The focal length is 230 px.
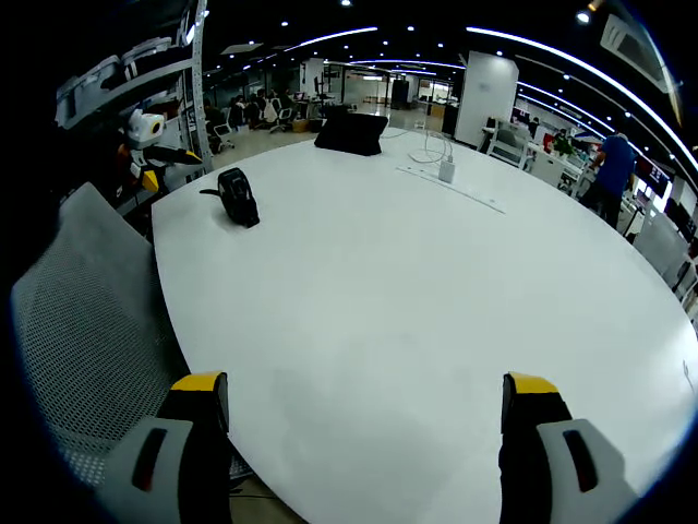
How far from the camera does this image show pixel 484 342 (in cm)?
21.6

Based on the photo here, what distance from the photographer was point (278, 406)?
0.17 m

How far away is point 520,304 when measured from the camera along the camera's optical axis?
0.830 ft

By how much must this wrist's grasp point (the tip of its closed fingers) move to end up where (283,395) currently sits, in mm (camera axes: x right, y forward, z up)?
(-69, 48, -49)

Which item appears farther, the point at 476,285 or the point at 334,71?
the point at 334,71

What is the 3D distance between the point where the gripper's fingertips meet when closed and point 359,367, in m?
0.08

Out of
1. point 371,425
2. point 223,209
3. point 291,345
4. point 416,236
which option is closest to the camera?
point 371,425

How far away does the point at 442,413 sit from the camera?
164mm

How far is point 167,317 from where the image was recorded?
0.23 metres

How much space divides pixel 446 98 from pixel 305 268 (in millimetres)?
6066

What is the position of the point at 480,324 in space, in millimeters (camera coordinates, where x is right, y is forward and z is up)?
(140, 232, -64)

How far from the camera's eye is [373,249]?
0.32 metres

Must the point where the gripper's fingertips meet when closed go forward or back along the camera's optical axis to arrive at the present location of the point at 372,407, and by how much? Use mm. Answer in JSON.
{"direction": "forward", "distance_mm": 45}

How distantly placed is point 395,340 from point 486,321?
4.51 inches

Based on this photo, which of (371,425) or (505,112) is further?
(505,112)

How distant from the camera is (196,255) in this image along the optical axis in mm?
299

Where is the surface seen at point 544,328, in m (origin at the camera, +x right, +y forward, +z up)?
(0.246, 0.224, -0.078)

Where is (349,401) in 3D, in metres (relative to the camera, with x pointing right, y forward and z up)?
(-0.007, 0.174, -0.113)

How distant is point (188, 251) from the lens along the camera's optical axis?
1.005ft

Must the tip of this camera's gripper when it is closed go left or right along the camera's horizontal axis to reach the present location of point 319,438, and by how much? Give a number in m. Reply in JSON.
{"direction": "left", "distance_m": 0.035}

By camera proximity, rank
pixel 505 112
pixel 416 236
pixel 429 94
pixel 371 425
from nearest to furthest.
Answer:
pixel 371 425
pixel 416 236
pixel 505 112
pixel 429 94

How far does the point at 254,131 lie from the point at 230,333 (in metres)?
5.43

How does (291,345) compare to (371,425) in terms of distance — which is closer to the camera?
(371,425)

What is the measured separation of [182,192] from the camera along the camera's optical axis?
48.4 centimetres

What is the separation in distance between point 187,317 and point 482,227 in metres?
0.48

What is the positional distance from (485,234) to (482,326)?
0.676ft

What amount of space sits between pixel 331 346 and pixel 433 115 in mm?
6476
